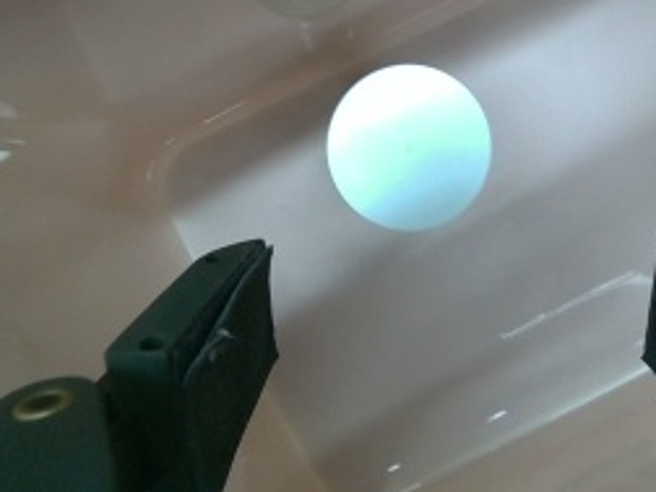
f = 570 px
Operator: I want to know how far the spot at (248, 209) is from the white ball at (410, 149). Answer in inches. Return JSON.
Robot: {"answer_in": 3.0}
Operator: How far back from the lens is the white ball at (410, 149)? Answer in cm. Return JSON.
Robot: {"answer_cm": 13.3}
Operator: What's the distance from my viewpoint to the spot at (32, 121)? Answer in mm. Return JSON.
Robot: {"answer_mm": 191}
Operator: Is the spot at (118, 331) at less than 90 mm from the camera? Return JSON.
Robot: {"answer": false}
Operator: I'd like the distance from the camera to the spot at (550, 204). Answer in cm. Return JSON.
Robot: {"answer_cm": 18.7}
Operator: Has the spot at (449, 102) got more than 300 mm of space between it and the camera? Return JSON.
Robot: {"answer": false}
